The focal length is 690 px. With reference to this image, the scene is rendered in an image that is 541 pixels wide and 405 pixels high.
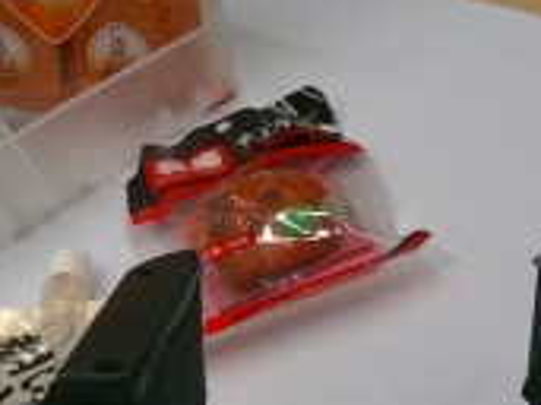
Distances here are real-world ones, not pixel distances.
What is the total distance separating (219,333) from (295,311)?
0.104 feet

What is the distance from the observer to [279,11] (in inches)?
19.36

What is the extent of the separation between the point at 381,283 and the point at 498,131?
11.0 cm

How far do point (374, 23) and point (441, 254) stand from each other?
214 mm

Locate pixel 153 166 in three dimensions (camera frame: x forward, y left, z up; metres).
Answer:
(0.349, 0.058, 0.018)

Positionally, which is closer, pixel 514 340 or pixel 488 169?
pixel 514 340

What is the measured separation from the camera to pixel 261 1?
0.512 metres

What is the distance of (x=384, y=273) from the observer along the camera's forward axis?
0.278 m

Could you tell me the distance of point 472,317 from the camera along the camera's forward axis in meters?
0.250

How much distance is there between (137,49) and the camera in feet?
1.283

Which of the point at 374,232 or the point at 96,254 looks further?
the point at 96,254

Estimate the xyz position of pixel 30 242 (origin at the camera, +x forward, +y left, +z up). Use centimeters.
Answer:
(35.3, 12.0, -2.0)

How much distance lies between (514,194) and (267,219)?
108mm

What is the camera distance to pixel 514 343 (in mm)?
237

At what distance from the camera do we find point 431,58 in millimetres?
397

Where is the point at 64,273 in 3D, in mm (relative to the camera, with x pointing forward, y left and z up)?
(297, 87, -31)

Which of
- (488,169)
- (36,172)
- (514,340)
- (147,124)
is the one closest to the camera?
(514,340)

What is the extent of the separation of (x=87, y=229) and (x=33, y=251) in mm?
28

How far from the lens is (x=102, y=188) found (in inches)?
14.68

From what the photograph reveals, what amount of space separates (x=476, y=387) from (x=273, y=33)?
0.994 ft

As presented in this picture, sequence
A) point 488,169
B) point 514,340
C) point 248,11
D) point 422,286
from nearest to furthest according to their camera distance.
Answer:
1. point 514,340
2. point 422,286
3. point 488,169
4. point 248,11

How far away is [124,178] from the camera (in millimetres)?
374

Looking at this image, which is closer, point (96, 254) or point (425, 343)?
point (425, 343)
